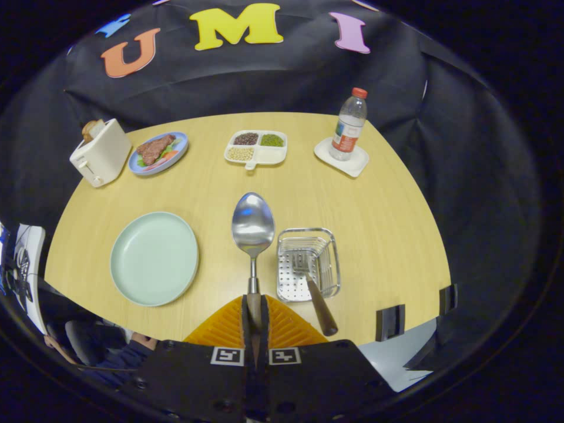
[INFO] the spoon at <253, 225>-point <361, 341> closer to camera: spoon at <253, 225>
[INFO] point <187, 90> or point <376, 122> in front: point <187, 90>
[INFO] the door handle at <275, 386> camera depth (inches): Not visible
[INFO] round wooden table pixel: <385, 205>
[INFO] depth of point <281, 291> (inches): 11
